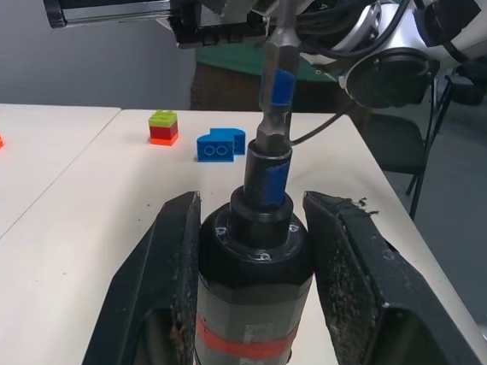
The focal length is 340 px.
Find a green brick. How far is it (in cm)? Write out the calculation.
Pixel: (162, 119)
Edges: (149, 118), (176, 118)
Apparent size = 176 - 149 = 27 px
Actual size ≈ 3.6 cm
Distance = focal length · actual size / apparent size = 340 · 3.6 / 27 = 45.3 cm
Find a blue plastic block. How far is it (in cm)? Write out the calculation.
Pixel: (216, 147)
Edges: (197, 147), (232, 147)
Apparent size = 232 - 197 = 35 px
Actual size ≈ 4.4 cm
Distance = focal length · actual size / apparent size = 340 · 4.4 / 35 = 42.7 cm
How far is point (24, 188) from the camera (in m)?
0.391
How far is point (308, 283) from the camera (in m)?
0.084
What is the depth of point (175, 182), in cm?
39.4
